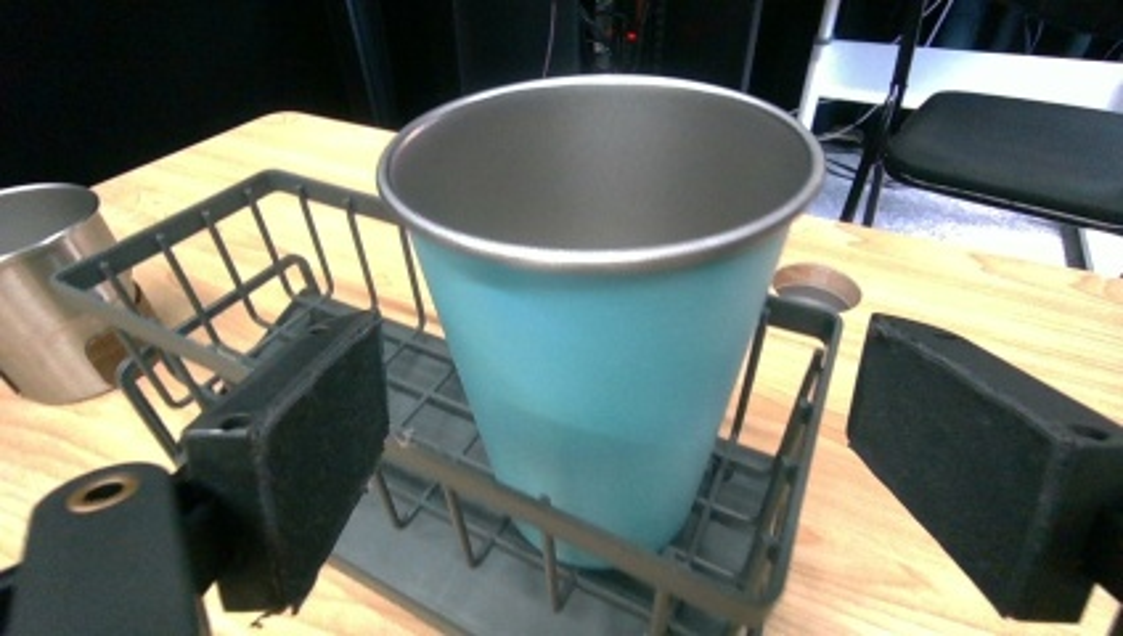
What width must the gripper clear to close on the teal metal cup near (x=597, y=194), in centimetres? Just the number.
7.4
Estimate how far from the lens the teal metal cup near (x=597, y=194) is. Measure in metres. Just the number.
0.159
